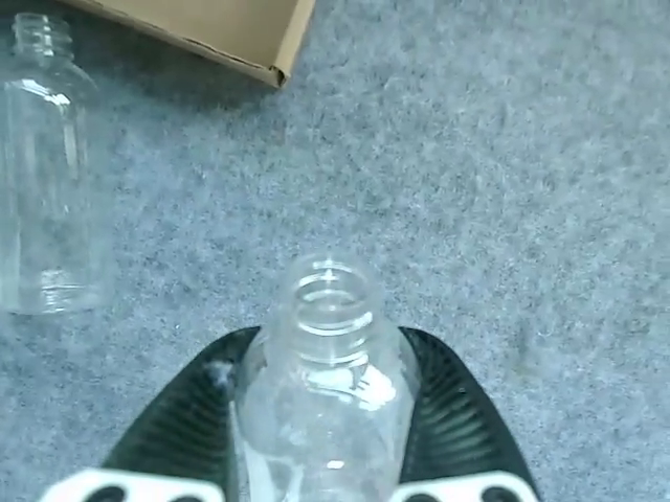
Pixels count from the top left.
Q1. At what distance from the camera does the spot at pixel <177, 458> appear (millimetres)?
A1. 80mm

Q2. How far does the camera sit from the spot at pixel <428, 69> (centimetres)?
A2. 21.3cm

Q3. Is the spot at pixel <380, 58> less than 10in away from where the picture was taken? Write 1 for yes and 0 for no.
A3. 1

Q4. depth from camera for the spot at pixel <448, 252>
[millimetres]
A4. 231mm

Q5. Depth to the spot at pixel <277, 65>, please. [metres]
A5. 0.165m

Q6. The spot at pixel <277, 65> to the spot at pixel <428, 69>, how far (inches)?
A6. 3.1in

